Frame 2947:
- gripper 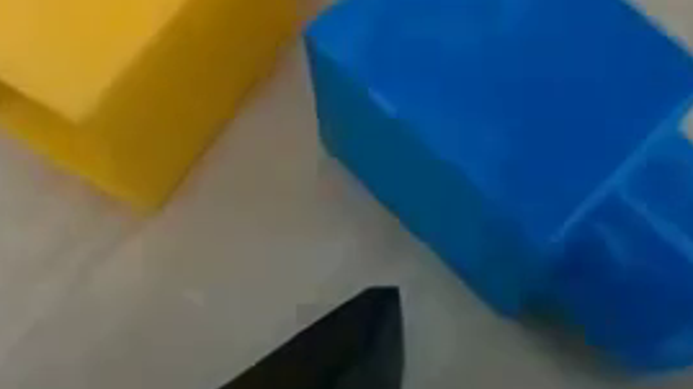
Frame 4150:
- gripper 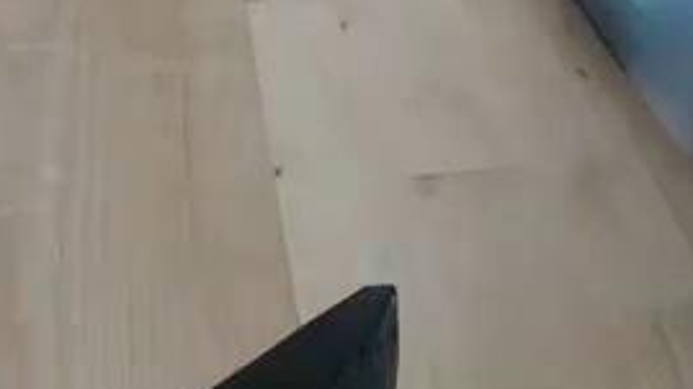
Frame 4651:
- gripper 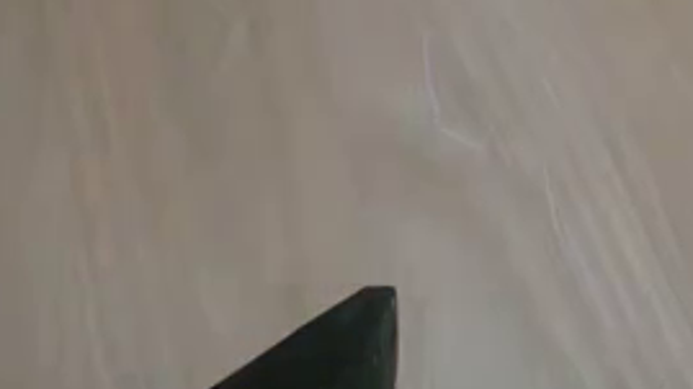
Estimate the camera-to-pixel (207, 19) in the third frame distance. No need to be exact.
0.17 m
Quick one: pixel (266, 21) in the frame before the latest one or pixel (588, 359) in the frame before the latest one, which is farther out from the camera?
Pixel (266, 21) in the frame before the latest one
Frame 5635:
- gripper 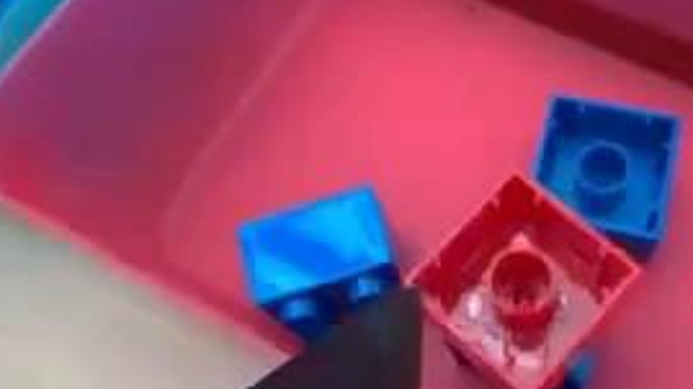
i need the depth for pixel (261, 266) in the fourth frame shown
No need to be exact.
0.18 m
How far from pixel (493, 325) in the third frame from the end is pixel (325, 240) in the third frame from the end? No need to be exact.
0.06 m
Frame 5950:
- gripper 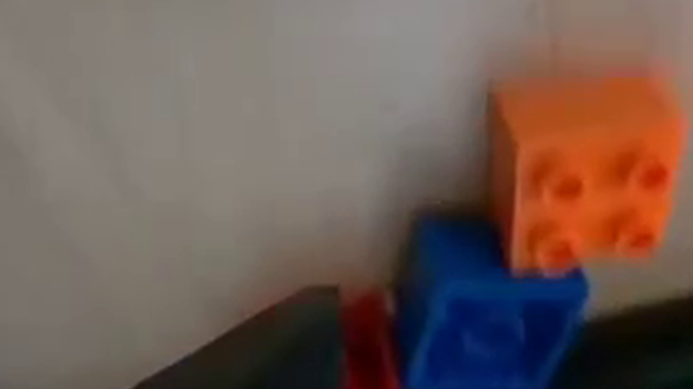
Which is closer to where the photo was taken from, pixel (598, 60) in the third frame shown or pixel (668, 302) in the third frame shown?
Pixel (668, 302) in the third frame shown
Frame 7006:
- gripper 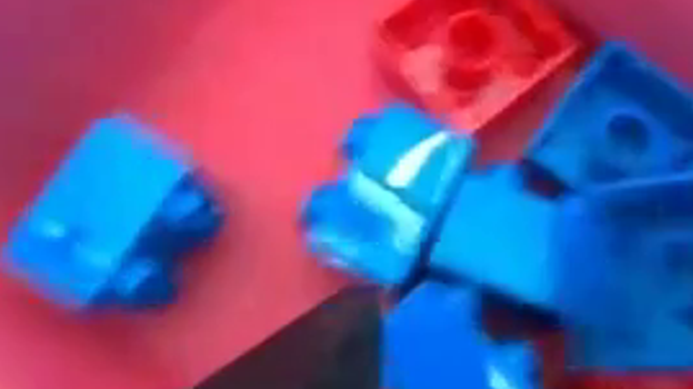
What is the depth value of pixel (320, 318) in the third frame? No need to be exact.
0.10 m
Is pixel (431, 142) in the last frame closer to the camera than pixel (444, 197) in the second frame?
Yes
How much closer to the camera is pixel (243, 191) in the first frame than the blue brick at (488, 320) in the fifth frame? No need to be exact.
0.04 m
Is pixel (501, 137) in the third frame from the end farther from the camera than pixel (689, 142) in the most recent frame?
Yes
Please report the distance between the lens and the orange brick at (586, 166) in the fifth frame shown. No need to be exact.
0.14 m
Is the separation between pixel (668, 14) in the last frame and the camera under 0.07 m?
No
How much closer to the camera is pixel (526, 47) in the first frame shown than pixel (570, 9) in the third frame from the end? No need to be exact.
0.12 m
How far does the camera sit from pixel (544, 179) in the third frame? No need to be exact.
0.15 m
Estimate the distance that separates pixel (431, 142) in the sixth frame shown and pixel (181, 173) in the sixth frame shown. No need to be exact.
0.05 m
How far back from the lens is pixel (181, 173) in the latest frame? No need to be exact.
0.16 m
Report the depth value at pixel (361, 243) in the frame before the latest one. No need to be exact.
0.17 m
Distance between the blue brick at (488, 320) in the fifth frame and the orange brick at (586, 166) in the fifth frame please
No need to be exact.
0.04 m
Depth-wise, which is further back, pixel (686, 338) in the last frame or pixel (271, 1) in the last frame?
Pixel (271, 1) in the last frame
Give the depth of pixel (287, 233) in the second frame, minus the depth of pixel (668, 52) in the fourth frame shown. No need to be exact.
0.07 m
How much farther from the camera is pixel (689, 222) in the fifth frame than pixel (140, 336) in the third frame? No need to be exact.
0.05 m
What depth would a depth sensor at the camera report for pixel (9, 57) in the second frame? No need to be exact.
0.32 m
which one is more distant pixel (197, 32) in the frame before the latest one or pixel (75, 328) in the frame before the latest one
Pixel (75, 328) in the frame before the latest one
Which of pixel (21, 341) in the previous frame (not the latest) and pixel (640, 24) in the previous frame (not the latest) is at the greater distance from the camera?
Pixel (21, 341) in the previous frame (not the latest)
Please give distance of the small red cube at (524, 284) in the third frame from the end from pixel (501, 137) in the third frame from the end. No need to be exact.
0.07 m
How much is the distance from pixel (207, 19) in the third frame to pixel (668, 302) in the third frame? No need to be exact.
0.10 m
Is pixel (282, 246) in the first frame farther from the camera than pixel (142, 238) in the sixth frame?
No
